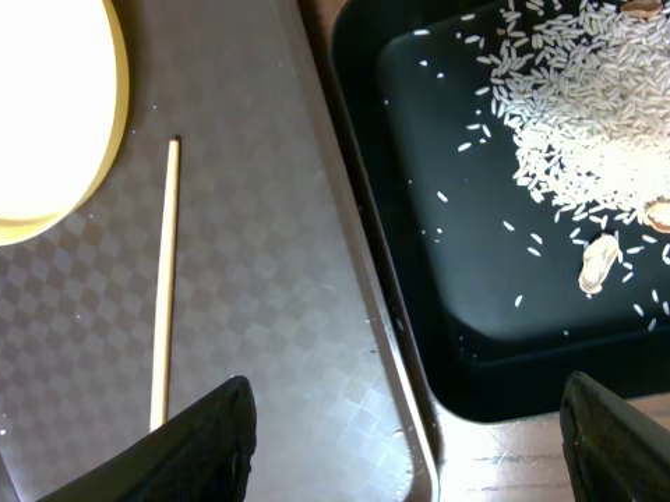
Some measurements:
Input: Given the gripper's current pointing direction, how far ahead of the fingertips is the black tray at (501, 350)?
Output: 4.5 in from the fingertips.
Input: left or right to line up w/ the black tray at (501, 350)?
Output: Pretty sure it's right.
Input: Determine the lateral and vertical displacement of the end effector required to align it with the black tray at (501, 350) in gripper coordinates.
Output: It's 2.0 in to the right and 2.7 in down in the gripper's frame.
